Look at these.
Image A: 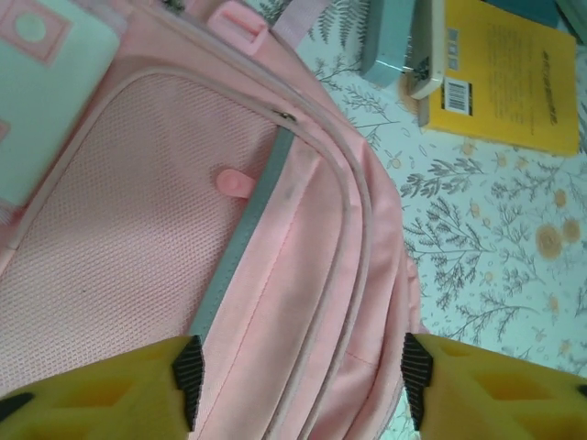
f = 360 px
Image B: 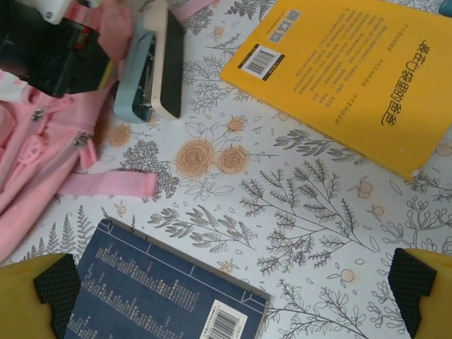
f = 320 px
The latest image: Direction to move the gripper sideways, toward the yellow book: right.
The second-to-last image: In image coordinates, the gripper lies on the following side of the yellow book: left.
